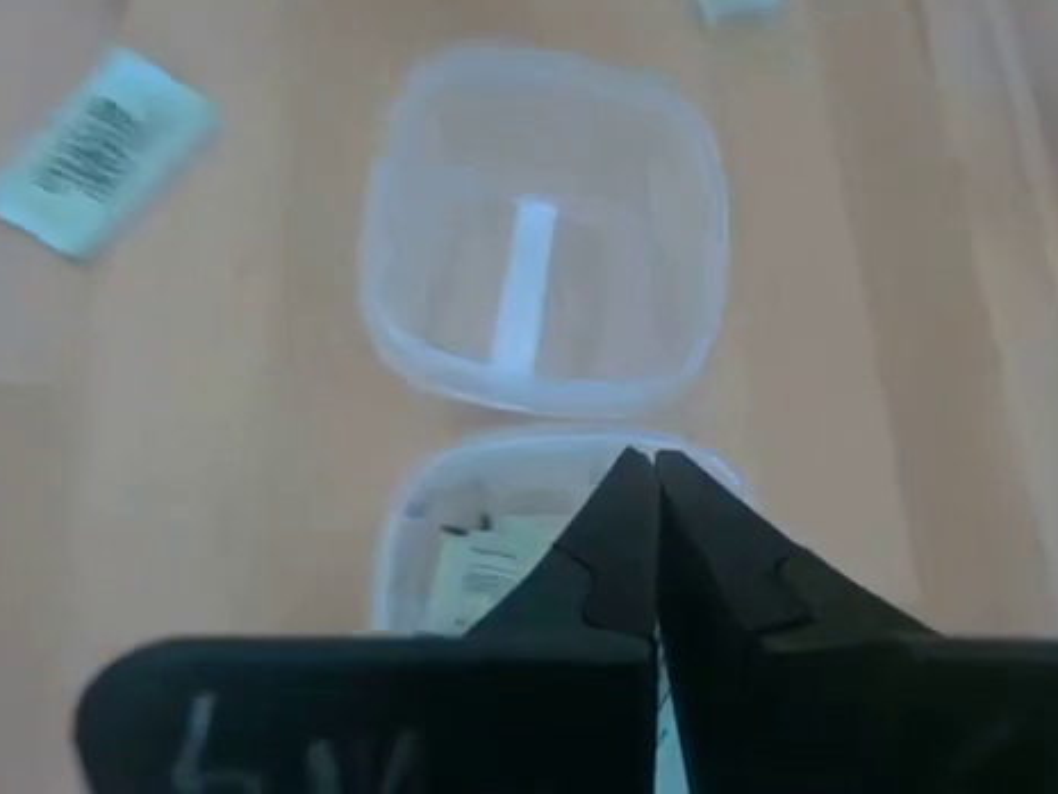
The pale green packet at (94,167) is approximately 3.9 cm in width.
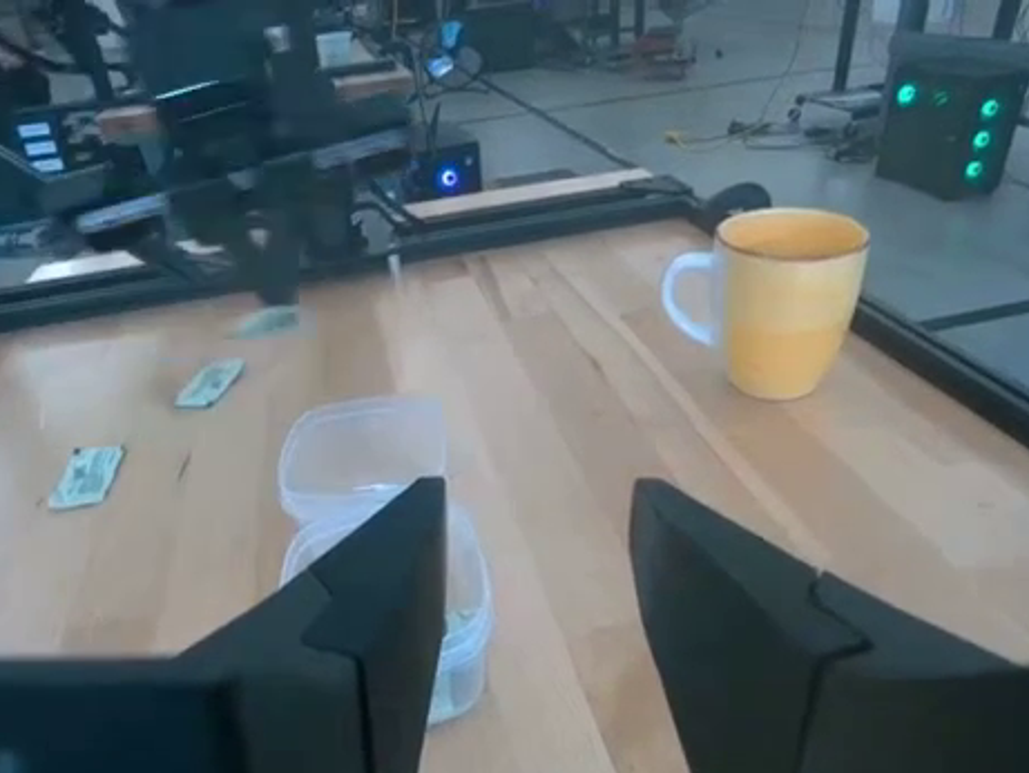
The orange cup at (782,266) is approximately 11.8 cm in width.
